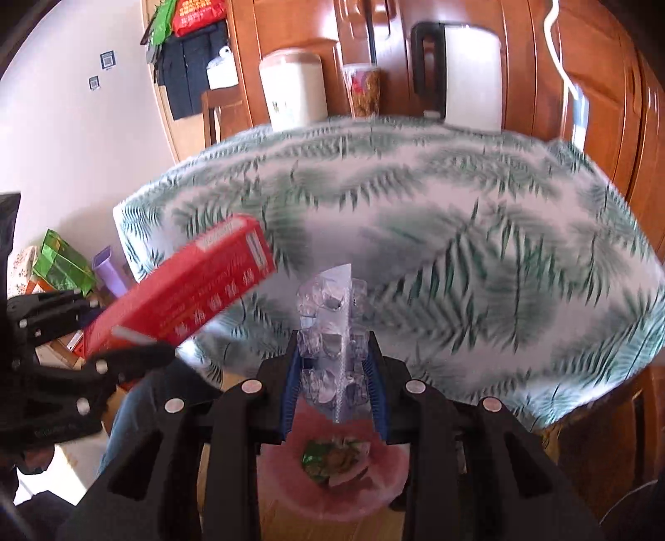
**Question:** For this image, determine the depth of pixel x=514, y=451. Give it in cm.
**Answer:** 4.5 cm

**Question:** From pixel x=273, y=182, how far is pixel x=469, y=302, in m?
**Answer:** 0.213 m

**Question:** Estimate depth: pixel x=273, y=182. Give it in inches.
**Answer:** 9.8 in

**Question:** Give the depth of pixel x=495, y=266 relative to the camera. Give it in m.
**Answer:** 0.140 m

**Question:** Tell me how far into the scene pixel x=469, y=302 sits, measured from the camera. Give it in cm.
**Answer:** 16.4 cm

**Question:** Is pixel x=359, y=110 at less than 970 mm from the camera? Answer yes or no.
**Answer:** yes

